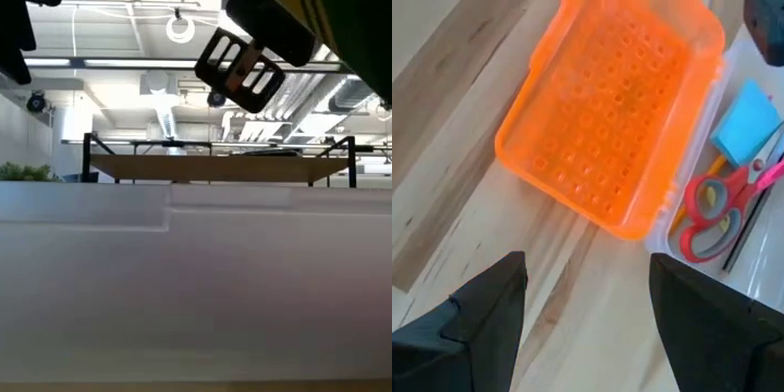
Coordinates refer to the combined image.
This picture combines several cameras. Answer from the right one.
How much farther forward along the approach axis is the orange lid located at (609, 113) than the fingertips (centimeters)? around 21.8 centimeters
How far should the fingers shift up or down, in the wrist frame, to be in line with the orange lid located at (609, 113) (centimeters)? up by 2.5 centimeters
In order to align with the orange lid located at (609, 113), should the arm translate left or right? right
